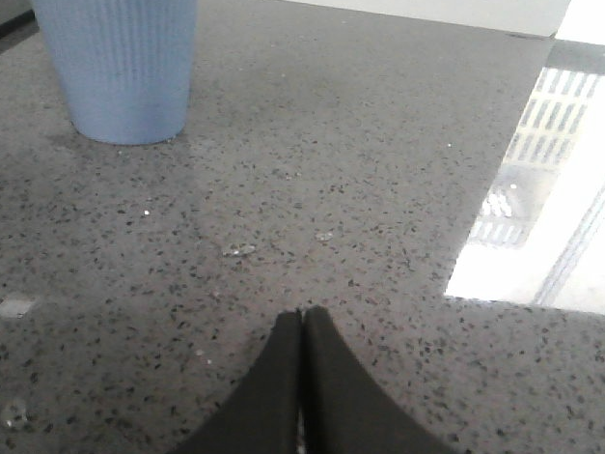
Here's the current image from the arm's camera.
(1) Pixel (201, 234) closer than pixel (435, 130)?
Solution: Yes
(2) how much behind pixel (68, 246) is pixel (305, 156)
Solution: About 7.2 cm
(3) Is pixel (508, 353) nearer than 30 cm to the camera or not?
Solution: Yes
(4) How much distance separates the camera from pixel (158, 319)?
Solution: About 15.5 cm
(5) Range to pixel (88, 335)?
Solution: About 14.7 cm
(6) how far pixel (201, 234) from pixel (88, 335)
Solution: About 5.8 cm
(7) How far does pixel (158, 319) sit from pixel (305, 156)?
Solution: About 12.4 cm
